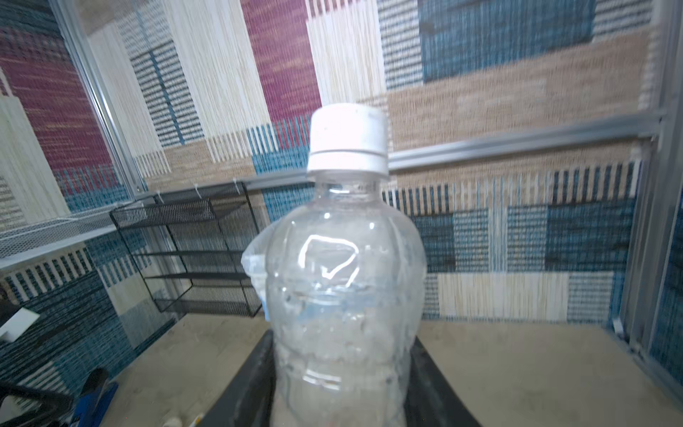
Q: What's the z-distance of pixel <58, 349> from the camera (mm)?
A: 569 millimetres.
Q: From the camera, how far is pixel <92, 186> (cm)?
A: 65.7 centimetres.
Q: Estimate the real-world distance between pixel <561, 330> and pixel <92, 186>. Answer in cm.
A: 117.9 centimetres.
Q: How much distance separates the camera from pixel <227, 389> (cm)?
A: 6.5 centimetres.
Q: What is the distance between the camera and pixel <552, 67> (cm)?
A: 40.5 centimetres.
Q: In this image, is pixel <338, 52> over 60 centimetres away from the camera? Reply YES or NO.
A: NO.
